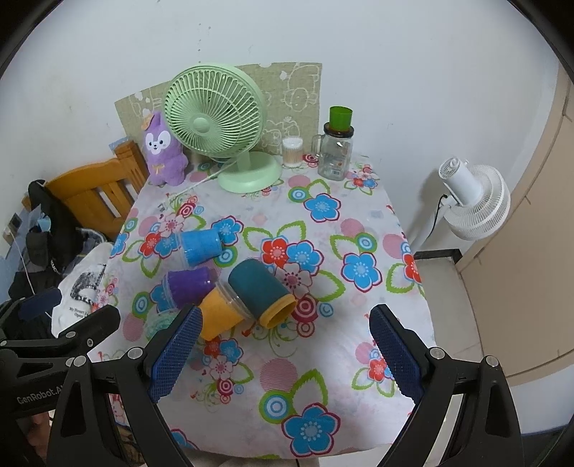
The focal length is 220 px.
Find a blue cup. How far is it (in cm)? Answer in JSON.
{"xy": [200, 245], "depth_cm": 38.4}
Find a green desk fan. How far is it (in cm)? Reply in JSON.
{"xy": [214, 107], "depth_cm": 30.9}
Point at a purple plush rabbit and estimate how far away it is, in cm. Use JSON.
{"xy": [166, 158], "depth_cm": 50.7}
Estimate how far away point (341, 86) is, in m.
0.459
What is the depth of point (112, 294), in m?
0.377
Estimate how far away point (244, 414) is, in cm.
26.1
